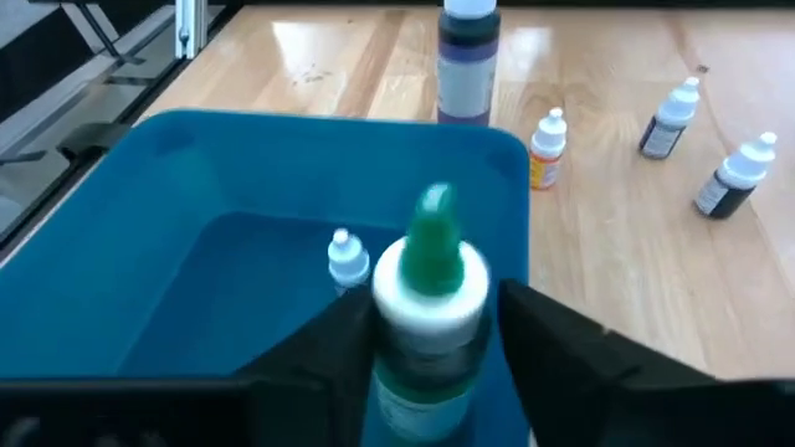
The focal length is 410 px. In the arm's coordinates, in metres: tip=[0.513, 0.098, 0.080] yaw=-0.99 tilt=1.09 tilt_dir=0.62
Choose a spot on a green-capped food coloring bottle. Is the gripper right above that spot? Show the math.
Green-capped food coloring bottle: pixel (427, 292)
Going straight down, the gripper lands at: (439, 295)
Gap right in the image: about -0.003 m
Gap up in the image: about -0.011 m
Image right, in the arm's axes = (cos(yaw), sin(yaw)) = (cos(-0.99), sin(-0.99)) = (0.549, -0.836)
Image up, in the arm's axes = (-sin(yaw), cos(yaw)) = (0.836, 0.549)
Move = gap right * image right + gap up * image up = -0.003 * (0.549, -0.836) + (-0.011) * (0.836, 0.549) = (-0.011, -0.004) m
Target = tip + move = (0.513, 0.098) + (-0.011, -0.004) = (0.502, 0.094) m
Length of the move = sqrt((-0.011)^2 + (-0.004)^2) = 0.012 m
Lined up (within 0.02 m)? 0.012 < 0.02, so yes
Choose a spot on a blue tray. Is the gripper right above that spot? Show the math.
Blue tray: pixel (186, 286)
Going straight down, the gripper lands at: (439, 295)
Gap right in the image: about -0.130 m
Gap up in the image: about 0.058 m
Image right, in the arm's axes = (cos(yaw), sin(yaw)) = (cos(-0.99), sin(-0.99)) = (0.549, -0.836)
Image up, in the arm's axes = (-sin(yaw), cos(yaw)) = (0.836, 0.549)
Move = gap right * image right + gap up * image up = -0.130 * (0.549, -0.836) + 0.058 * (0.836, 0.549) = (-0.023, 0.141) m
Target = tip + move = (0.513, 0.098) + (-0.023, 0.141) = (0.490, 0.239) m
Length of the move = sqrt((-0.023)^2 + 0.141^2) = 0.143 m
Lined up (within 0.02 m)? 0.143 >= 0.02, so no
